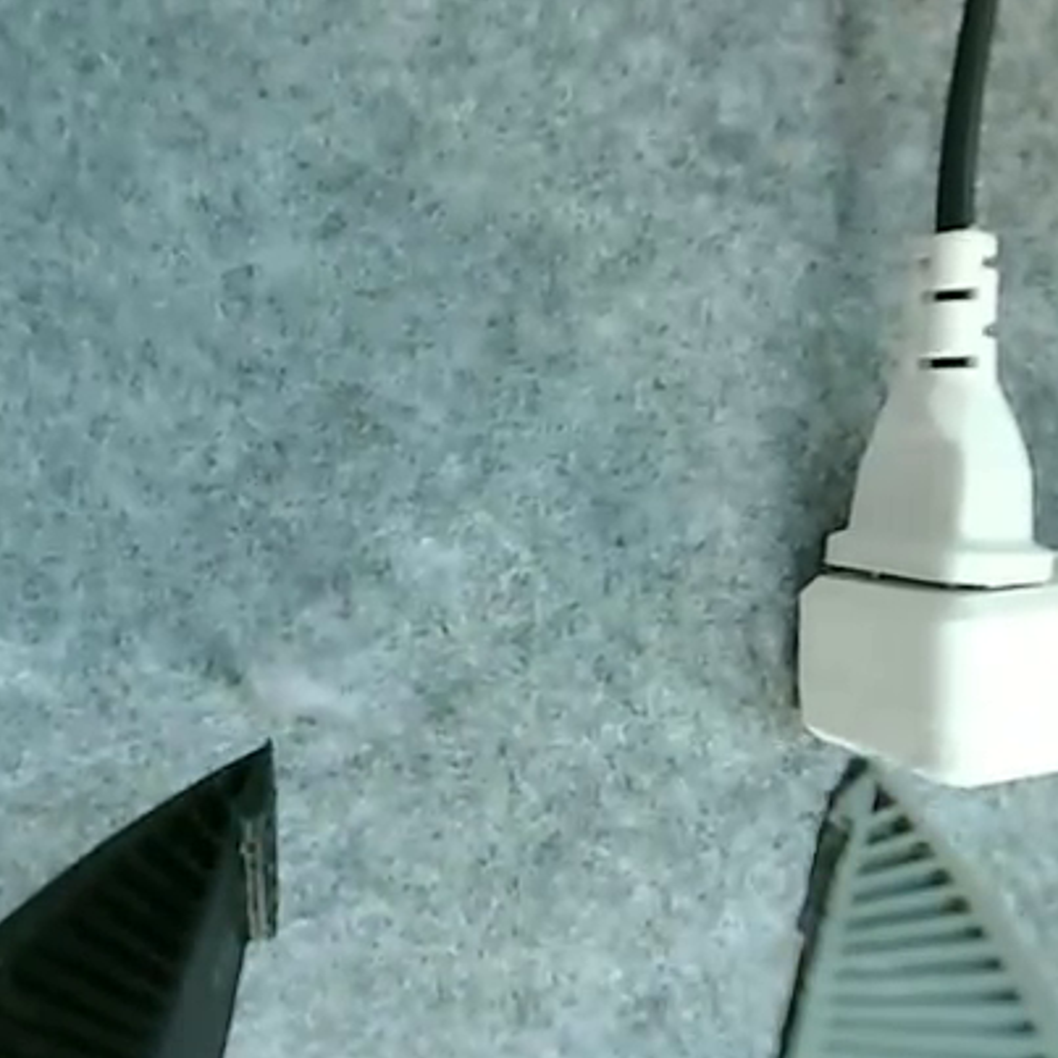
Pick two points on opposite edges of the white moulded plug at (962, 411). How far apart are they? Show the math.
Actual span ≈ 3.8 cm
Edge pixels: (934, 580), (992, 235)
Span in the image = sqrt((992 - 934)^2 + (580 - 235)^2) = 350 px
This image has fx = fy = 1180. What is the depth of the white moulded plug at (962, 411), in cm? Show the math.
Distance from the camera = focal length * actual span / span in the image = 1180 * 3.8 / 350 = 12.8 cm
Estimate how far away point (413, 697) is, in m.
0.14
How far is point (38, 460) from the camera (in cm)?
13.0
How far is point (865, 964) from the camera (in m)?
0.09
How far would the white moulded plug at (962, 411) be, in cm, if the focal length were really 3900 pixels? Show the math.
Distance from the camera = focal length * actual span / span in the image = 3900 * 3.8 / 350 = 42.3 cm
